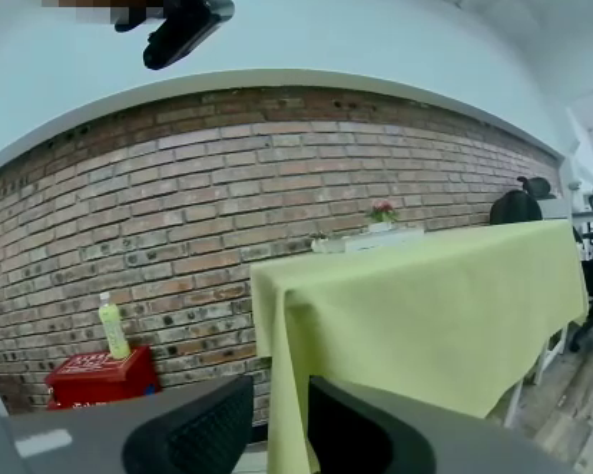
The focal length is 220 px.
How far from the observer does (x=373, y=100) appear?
3.172 feet

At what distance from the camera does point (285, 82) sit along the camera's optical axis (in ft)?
2.591

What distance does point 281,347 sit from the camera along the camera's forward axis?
0.488 ft

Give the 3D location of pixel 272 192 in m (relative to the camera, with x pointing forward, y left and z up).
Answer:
(0.799, 0.086, 0.165)

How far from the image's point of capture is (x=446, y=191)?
1028 millimetres

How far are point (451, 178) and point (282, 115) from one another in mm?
931

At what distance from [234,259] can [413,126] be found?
108.6 cm

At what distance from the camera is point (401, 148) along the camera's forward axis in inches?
38.45

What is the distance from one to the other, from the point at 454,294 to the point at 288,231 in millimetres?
634

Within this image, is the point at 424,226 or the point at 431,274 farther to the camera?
the point at 424,226

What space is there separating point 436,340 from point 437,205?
3.357 ft

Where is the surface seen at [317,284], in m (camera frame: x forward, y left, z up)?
(0.167, -0.017, -0.037)

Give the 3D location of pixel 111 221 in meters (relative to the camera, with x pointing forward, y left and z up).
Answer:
(0.640, 0.669, 0.081)

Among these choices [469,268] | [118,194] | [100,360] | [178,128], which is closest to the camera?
[469,268]

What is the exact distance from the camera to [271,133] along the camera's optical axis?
0.823m

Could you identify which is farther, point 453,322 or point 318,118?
point 318,118

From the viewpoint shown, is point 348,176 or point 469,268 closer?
point 469,268

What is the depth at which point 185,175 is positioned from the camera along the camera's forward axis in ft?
2.388

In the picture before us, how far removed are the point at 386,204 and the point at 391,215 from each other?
1.83 inches

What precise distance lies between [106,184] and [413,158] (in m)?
1.324

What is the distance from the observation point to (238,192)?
768 mm

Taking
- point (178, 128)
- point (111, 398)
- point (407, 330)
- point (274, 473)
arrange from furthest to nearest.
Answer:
point (178, 128) > point (111, 398) > point (407, 330) > point (274, 473)

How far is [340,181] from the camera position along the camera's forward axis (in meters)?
0.872
